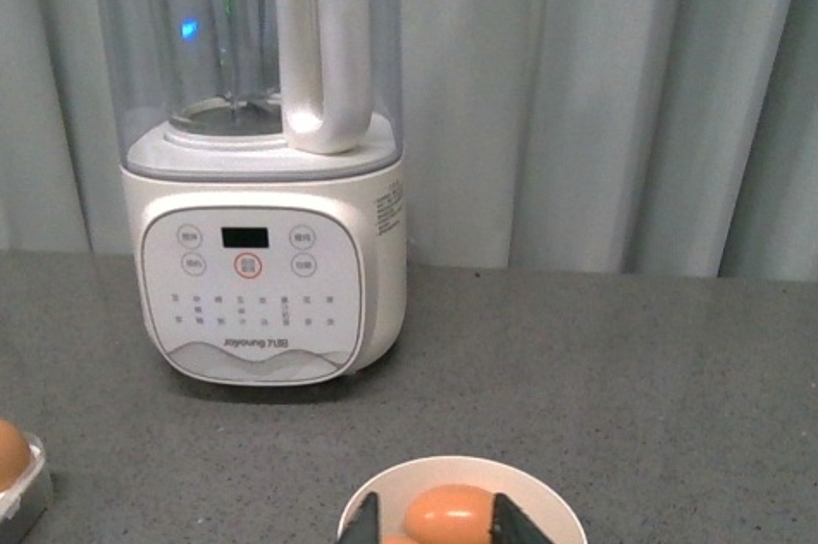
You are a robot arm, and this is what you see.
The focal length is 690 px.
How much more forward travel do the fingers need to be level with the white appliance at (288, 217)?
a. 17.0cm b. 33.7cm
b.
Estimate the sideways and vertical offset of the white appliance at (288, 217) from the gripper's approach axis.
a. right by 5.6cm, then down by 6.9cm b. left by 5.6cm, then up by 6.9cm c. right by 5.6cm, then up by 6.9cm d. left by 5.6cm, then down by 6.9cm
d.
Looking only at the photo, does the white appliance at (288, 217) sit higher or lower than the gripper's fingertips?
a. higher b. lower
a.
